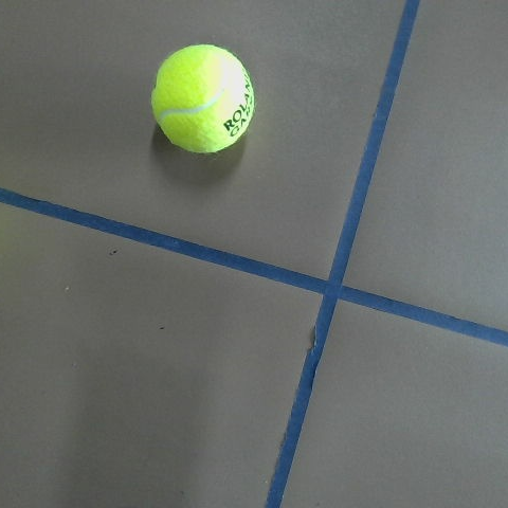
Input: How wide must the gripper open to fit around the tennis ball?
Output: 6.6 cm
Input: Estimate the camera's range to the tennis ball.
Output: 29.6 cm
